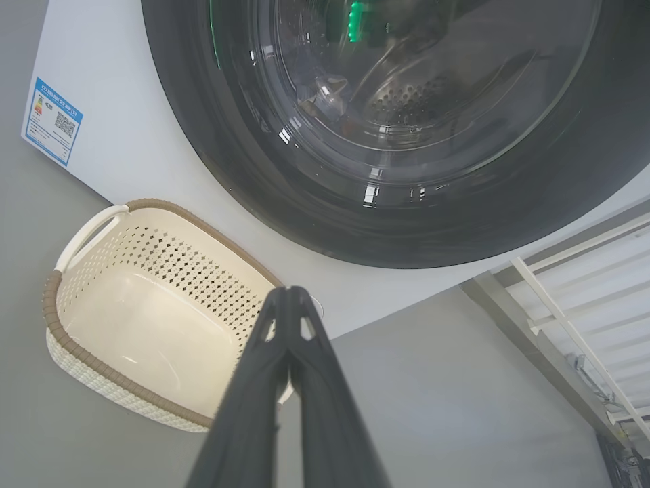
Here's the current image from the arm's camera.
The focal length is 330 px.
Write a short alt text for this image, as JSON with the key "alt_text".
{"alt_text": "Tilted view from a gripper camera of a washing machine and a plastic laundry basket on a grey floor"}
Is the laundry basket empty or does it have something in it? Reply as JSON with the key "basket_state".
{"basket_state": "empty"}
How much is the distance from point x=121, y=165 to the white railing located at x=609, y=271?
That's roughly 177.2cm.
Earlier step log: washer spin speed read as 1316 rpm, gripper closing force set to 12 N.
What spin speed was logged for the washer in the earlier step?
The logged spin speed was 1316 rpm.
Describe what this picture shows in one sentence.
A dark gripper points toward a cream plastic basket with a brown rim, next to a white front-loading washing machine with a large dark round door.
